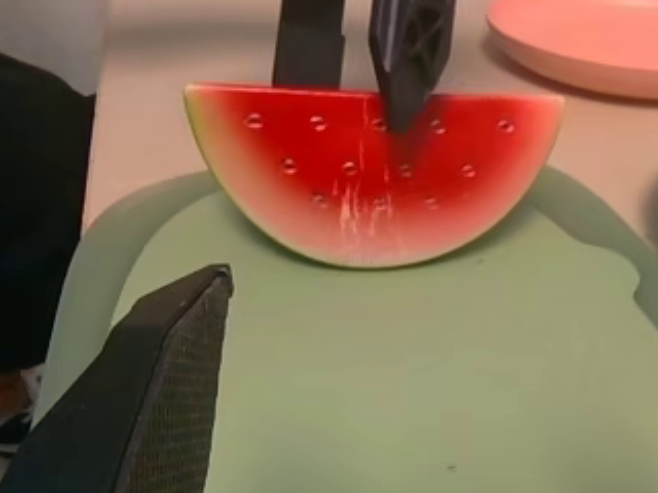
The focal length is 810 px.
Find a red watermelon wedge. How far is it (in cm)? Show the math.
Pixel: (354, 194)
Edge pixels: (214, 173), (530, 184)
Span in pixels = sqrt((530 - 214)**2 + (184 - 173)**2) = 316 px
Real span ~ 10.6 cm
Depth = focal length * real span / span in pixels = 810 * 10.6 / 316 = 27.2 cm
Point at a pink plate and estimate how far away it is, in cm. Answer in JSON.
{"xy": [624, 38], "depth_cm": 46.6}
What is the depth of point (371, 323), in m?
0.249
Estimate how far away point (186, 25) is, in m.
0.481
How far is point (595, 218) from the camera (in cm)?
30.5
